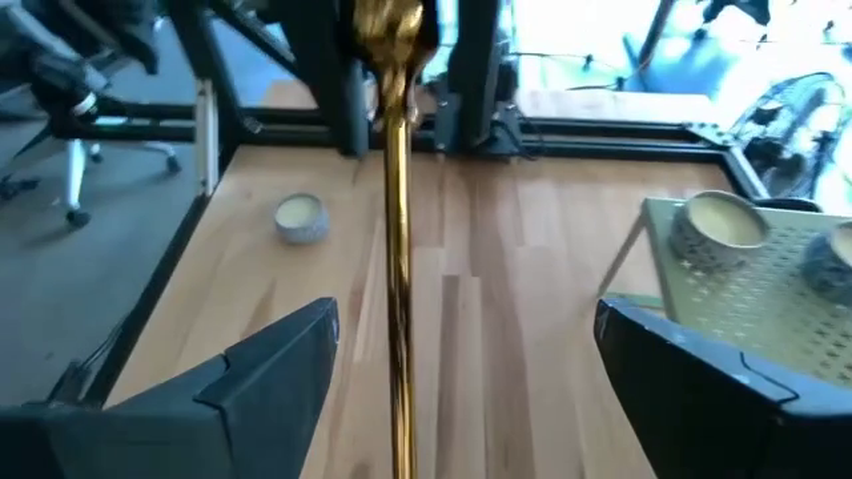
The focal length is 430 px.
Operator: In this image, how far are the gripper's fingertips from the tall holder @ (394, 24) (centimeters)? Roughly is fine.
Robot: 7
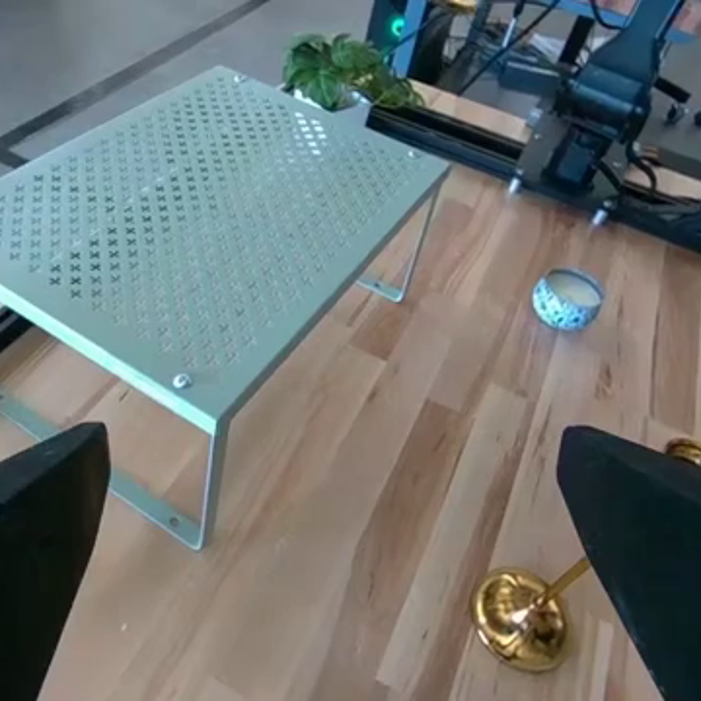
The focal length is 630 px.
Operator: In this image, how far are the gripper's fingertips from the gold holder @ (518, 612) (centimeters)? Roughly is fine.
Robot: 37
